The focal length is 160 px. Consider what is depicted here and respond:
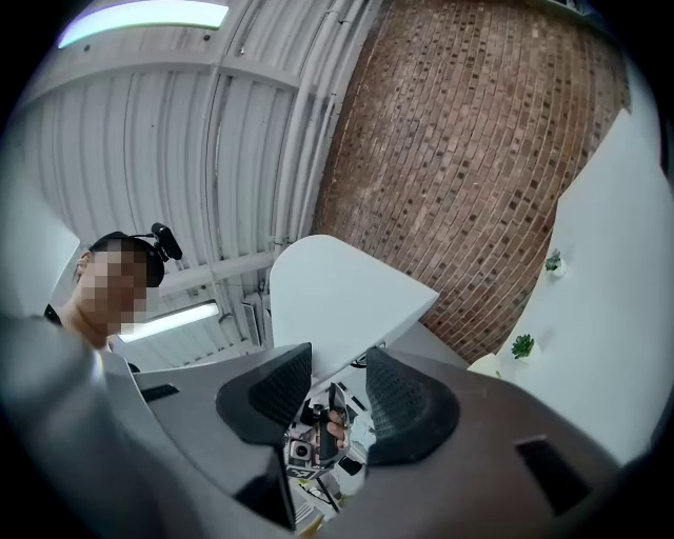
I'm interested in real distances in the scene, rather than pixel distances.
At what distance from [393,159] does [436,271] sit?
2.940 ft

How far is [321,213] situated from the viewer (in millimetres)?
1752

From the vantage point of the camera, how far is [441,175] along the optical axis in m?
0.847

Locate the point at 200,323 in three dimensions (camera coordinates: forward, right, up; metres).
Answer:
(1.955, -2.132, -0.890)

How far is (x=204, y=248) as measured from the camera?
51.23 inches

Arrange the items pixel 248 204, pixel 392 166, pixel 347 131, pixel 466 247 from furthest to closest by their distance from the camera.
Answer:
pixel 248 204, pixel 347 131, pixel 392 166, pixel 466 247

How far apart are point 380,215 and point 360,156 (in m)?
0.569

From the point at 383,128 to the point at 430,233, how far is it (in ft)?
2.989

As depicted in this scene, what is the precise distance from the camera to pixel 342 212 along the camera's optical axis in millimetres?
1528

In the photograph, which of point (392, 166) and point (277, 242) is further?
point (277, 242)

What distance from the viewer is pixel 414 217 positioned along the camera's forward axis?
1.060m

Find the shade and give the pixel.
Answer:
(338,299)

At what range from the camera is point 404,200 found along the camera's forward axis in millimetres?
1075

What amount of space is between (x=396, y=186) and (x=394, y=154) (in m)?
0.260

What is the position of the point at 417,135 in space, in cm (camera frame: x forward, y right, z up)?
(86.1, 56.7, 93.0)

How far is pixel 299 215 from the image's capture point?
1.683m

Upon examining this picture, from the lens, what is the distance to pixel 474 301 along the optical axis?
0.868 m

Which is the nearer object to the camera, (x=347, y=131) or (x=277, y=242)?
(x=347, y=131)
